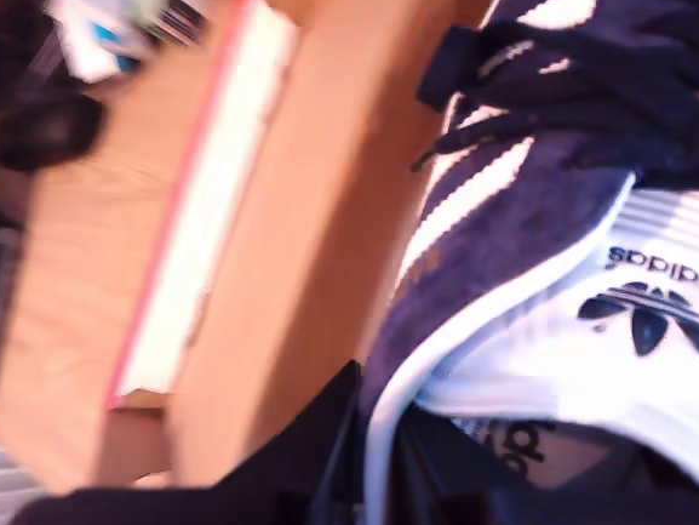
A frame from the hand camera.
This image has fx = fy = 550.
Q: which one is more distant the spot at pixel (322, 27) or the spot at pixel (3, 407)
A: the spot at pixel (3, 407)
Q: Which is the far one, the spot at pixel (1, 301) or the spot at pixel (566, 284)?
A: the spot at pixel (1, 301)
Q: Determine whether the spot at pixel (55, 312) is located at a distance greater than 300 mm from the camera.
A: yes
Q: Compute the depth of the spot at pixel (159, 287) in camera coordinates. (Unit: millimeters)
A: roughly 410 mm
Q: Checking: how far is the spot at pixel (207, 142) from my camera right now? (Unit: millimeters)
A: roughly 421 mm
